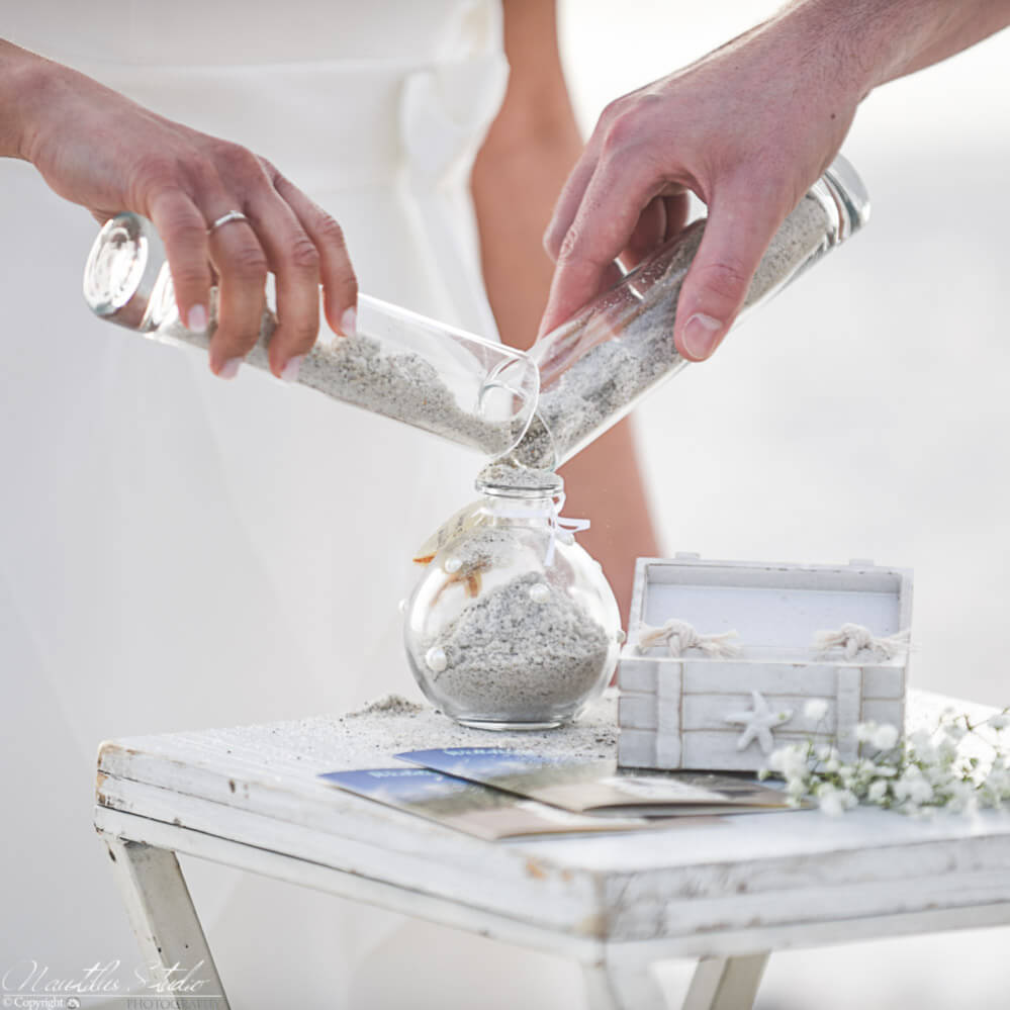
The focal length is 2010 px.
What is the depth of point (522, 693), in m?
0.744
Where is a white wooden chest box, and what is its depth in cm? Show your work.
Position in the image: (765, 661)
Edge pixels: (620, 687), (909, 627)
Apparent size = sqrt((909 - 620)^2 + (687 - 627)^2) = 295 px
True size ≈ 10.2 cm
Depth = focal length * true size / apparent size = 2010 * 10.2 / 295 = 69.5 cm
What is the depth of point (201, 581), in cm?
95.8
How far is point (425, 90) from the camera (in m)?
1.014
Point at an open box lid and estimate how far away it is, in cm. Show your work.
Position in the image: (767, 603)
Edge pixels: (632, 601), (911, 605)
Apparent size = sqrt((911 - 632)^2 + (605 - 601)^2) = 279 px
True size ≈ 10.4 cm
Depth = focal length * true size / apparent size = 2010 * 10.4 / 279 = 74.9 cm
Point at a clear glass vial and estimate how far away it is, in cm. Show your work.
Position in the image: (339, 367)
Edge pixels: (88, 266), (529, 411)
Apparent size = sqrt((529 - 88)^2 + (411 - 266)^2) = 464 px
True size ≈ 17.2 cm
Depth = focal length * true size / apparent size = 2010 * 17.2 / 464 = 74.5 cm
